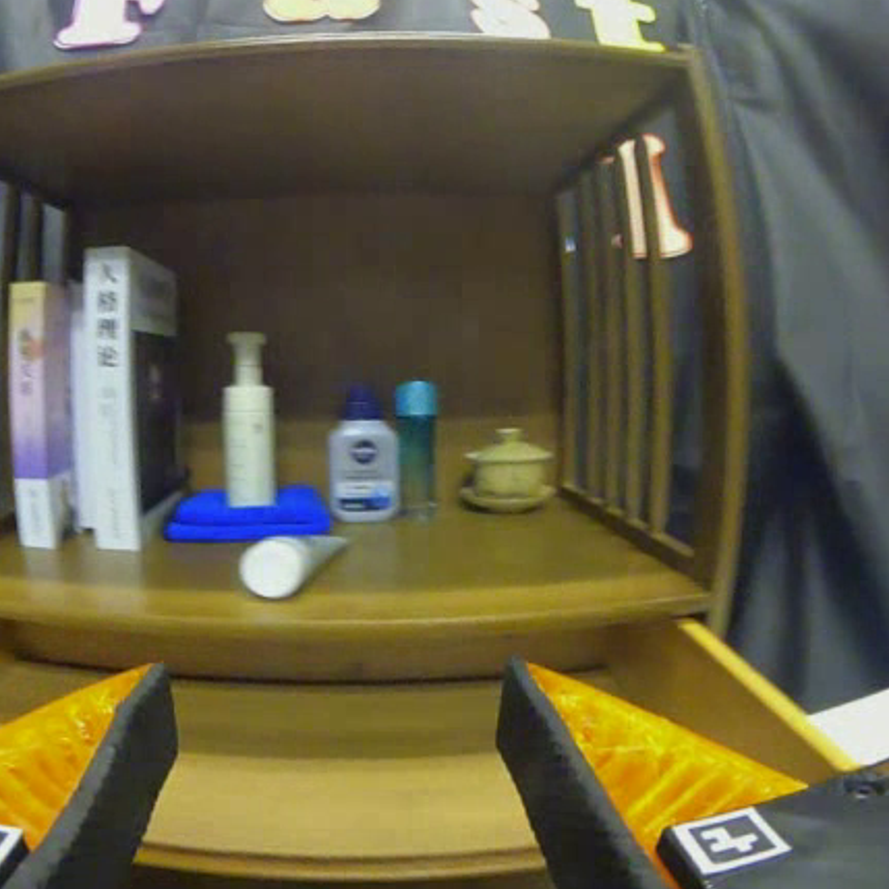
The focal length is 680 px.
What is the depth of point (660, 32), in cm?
127.9
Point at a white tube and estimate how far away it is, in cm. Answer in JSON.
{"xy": [278, 564], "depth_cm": 40.3}
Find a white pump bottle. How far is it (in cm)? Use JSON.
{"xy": [251, 398], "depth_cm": 60.1}
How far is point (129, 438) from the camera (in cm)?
50.2
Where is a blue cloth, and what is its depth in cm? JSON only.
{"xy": [206, 519], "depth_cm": 54.0}
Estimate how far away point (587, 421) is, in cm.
59.7
